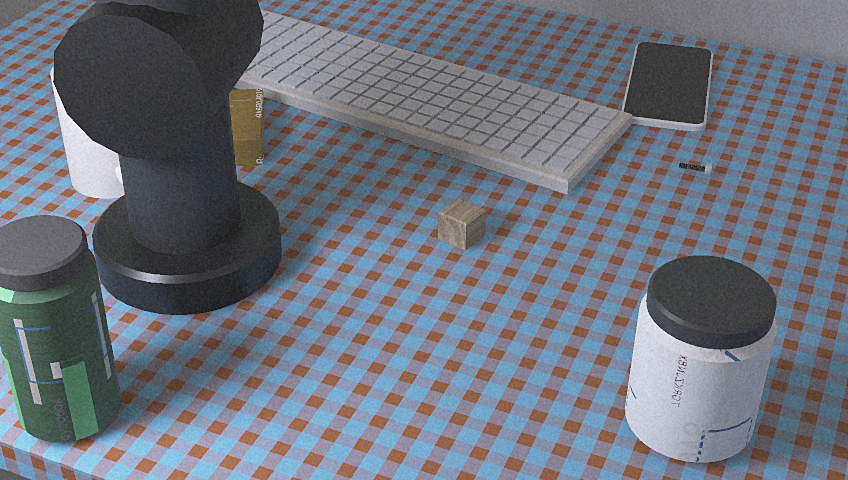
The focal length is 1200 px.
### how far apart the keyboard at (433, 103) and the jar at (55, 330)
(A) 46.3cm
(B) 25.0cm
(A) 46.3cm

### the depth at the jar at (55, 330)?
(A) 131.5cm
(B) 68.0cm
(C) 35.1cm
(B) 68.0cm

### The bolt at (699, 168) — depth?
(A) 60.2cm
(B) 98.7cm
(B) 98.7cm

